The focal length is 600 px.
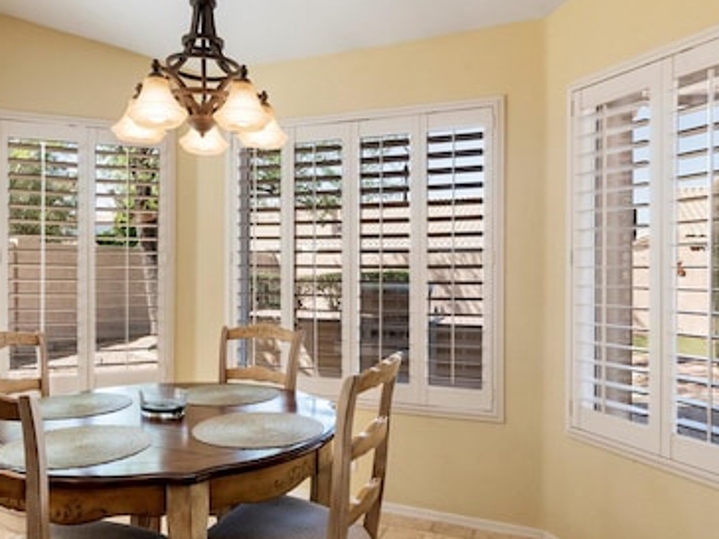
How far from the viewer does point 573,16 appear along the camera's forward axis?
2910 mm

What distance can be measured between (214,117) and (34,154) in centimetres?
197

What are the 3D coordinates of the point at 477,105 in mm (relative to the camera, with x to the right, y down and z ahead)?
(605, -854, 3187)

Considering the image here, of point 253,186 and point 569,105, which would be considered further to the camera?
point 253,186

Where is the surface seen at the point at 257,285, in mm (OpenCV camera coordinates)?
(-642, 102, 3673)

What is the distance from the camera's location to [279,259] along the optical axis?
3607 millimetres

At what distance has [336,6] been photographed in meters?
3.05

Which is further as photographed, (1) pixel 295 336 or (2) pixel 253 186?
(2) pixel 253 186

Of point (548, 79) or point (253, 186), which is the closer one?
point (548, 79)

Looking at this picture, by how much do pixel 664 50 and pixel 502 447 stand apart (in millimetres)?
1972

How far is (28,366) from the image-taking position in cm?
333

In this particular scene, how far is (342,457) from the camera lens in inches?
62.4

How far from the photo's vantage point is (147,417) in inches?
79.6

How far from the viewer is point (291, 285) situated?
3557mm

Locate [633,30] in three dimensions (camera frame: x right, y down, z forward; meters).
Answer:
(1.13, -0.99, 2.59)

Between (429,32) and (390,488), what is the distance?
99.0 inches

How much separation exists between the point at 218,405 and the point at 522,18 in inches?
94.8

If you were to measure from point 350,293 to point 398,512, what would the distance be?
1259 millimetres

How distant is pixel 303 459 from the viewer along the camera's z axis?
1.81 metres

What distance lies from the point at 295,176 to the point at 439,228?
0.93m

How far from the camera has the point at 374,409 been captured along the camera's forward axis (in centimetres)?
345
